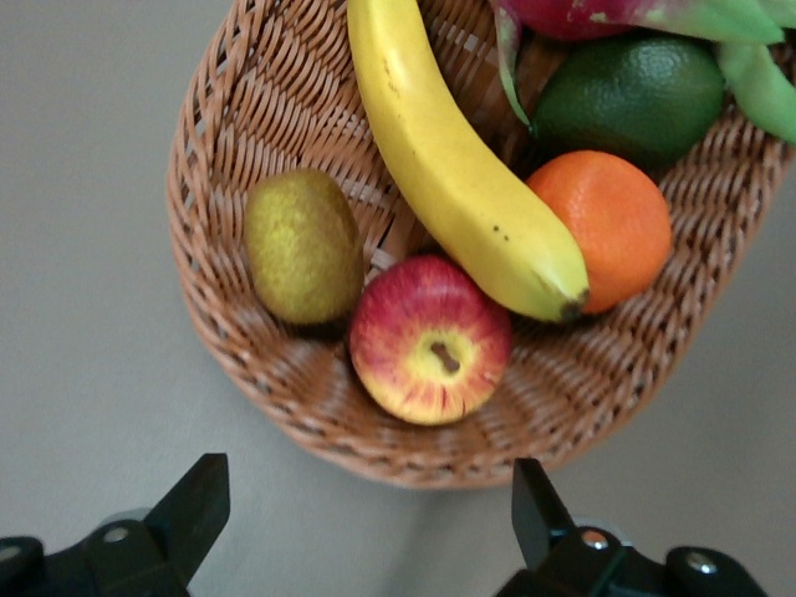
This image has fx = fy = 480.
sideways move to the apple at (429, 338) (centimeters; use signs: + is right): 2
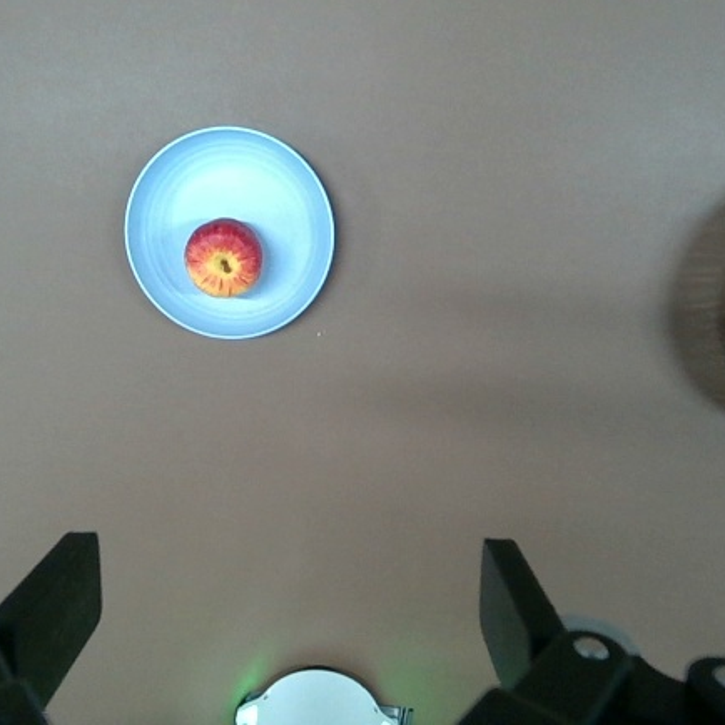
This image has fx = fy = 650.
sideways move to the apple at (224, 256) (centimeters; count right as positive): -9
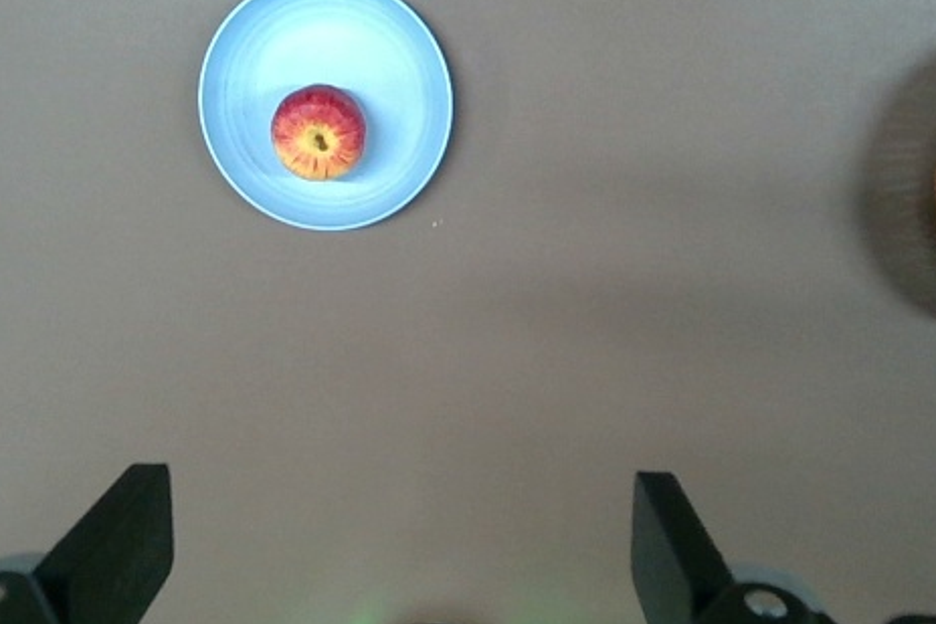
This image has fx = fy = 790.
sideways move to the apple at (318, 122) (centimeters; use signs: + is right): -9
